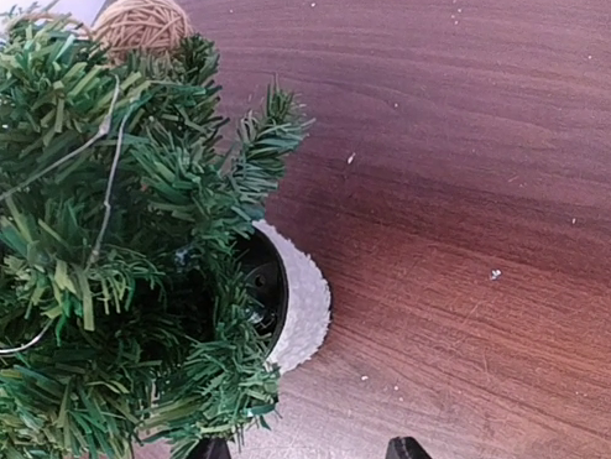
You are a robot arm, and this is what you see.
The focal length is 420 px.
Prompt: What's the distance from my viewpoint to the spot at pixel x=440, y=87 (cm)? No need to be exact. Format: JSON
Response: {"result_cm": 28}

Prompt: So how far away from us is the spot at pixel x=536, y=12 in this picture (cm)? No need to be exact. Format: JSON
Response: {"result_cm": 26}

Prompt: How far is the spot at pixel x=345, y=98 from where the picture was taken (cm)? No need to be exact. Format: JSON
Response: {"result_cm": 32}

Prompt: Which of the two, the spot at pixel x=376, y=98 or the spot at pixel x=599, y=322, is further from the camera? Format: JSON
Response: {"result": "spot at pixel x=376, y=98"}

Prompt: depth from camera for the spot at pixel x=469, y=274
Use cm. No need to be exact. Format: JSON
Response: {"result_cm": 24}

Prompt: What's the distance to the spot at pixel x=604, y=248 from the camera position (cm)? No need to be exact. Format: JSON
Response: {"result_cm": 20}

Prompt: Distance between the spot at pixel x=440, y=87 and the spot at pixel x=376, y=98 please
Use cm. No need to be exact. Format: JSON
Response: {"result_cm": 5}

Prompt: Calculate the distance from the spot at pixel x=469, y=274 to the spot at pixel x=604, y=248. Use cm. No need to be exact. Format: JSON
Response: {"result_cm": 9}

